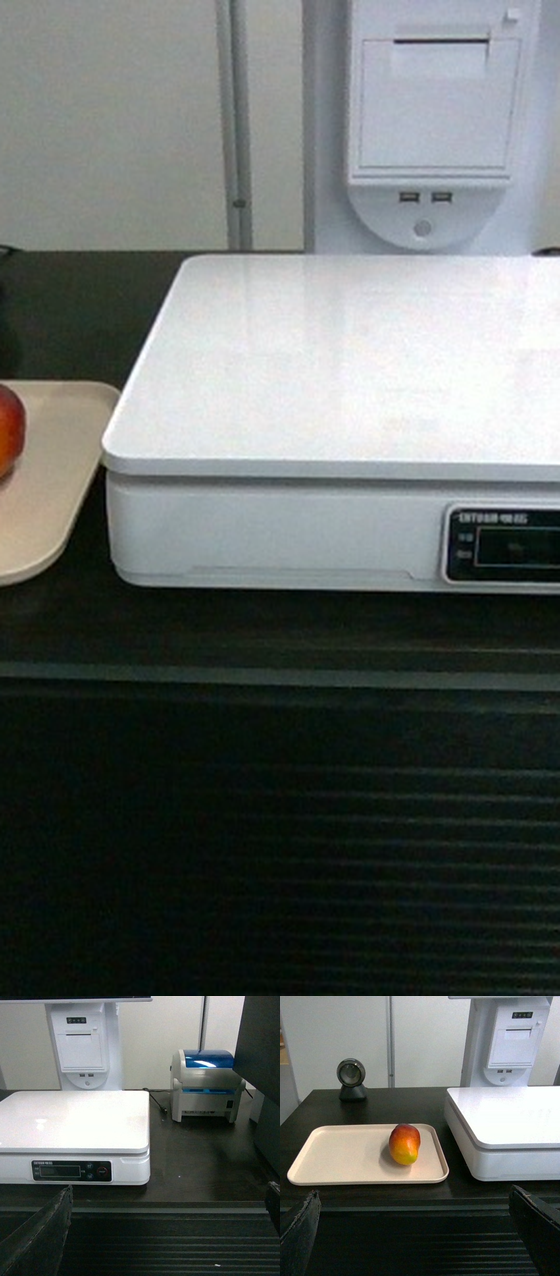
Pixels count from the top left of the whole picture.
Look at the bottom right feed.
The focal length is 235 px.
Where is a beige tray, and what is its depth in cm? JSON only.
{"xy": [345, 1161], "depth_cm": 48.2}
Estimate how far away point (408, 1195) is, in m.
0.397
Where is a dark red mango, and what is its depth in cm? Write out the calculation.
Location: (404, 1144)
Edges: (389, 1144), (420, 1144)
Span in the image = 420 - 389 = 31 px
True span ≈ 6.0 cm
Distance = focal length × true span / span in the image = 235 × 6.0 / 31 = 45.5 cm
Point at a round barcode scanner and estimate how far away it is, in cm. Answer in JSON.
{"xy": [351, 1080], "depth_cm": 75.8}
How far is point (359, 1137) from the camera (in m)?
0.568
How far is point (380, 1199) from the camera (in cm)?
39.2
